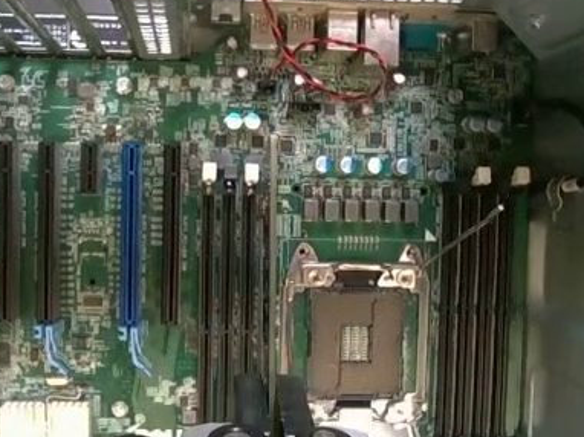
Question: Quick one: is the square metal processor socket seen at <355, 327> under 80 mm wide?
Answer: yes

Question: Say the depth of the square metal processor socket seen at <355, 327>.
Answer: roughly 315 mm

